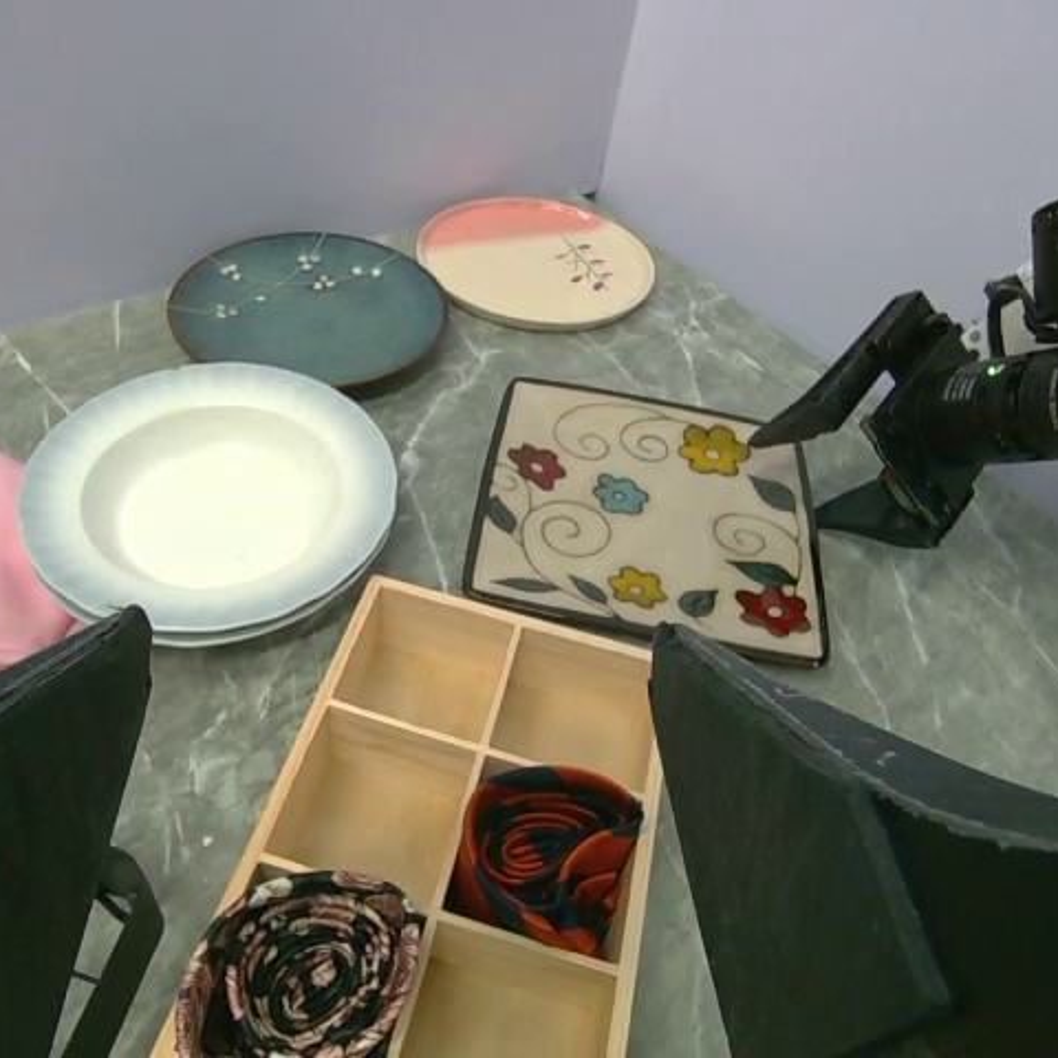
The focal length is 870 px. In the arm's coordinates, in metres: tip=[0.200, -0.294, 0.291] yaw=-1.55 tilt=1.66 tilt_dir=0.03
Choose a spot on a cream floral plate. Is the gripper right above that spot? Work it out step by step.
Cream floral plate: at (629, 516)
Where the gripper would land: (350, 1016)
Offset right in the picture ≈ 0.156 m
Offset up in the picture ≈ 0.306 m
Picture right, in the arm's axes = (cos(yaw), sin(yaw)) = (cos(-1.55), sin(-1.55)) = (0.021, -1.000)
Picture up, in the arm's axes = (-sin(yaw), cos(yaw)) = (1.000, 0.021)
Move = offset right × picture right + offset up × picture up = 0.156 × (0.021, -1.000) + 0.306 × (1.000, 0.021) = (0.309, -0.150) m
Target = tip + move = (0.200, -0.294) + (0.309, -0.150) = (0.509, -0.444) m
Length of the move = √(0.309² + (-0.150)²) = 0.343 m
Lined up (within 0.02 m)? 0.343 ≥ 0.02, so no
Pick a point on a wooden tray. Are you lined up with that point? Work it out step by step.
Wooden tray: at (448, 693)
Where the gripper would land: (350, 1016)
Offset right in the picture ≈ 0.042 m
Offset up in the picture ≈ 0.172 m
Picture right, in the arm's axes = (cos(yaw), sin(yaw)) = (cos(-1.55), sin(-1.55)) = (0.021, -1.000)
Picture up, in the arm's axes = (-sin(yaw), cos(yaw)) = (1.000, 0.021)
Move = offset right × picture right + offset up × picture up = 0.042 × (0.021, -1.000) + 0.172 × (1.000, 0.021) = (0.173, -0.038) m
Target = tip + move = (0.200, -0.294) + (0.173, -0.038) = (0.373, -0.332) m
Length of the move = √(0.173² + (-0.038)²) = 0.177 m
Lined up (within 0.02 m)? 0.177 ≥ 0.02, so no
